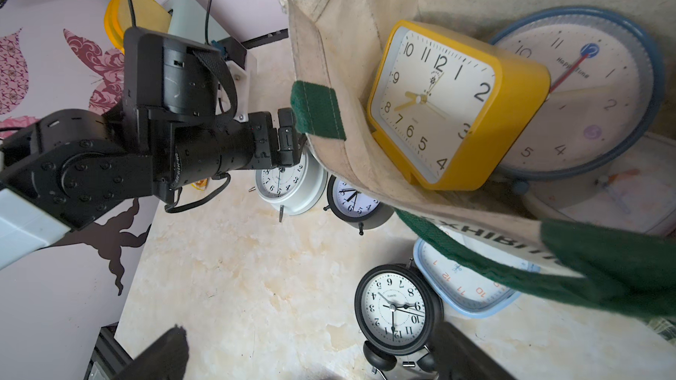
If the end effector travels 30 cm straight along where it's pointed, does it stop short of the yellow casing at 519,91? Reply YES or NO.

NO.

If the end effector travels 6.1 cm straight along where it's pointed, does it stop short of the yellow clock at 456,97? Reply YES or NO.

YES.

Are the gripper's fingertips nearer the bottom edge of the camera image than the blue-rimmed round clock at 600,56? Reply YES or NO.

YES.

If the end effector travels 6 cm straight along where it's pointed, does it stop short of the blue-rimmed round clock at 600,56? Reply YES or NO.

YES.

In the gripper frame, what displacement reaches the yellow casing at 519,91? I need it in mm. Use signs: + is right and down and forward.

(135, -71, 114)

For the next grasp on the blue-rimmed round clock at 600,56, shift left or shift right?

right

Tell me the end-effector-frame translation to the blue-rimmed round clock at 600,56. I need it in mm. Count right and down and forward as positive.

(219, -89, 155)

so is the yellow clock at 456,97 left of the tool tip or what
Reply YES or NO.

NO.

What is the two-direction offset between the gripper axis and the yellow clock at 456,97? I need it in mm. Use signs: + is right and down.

(110, -64)

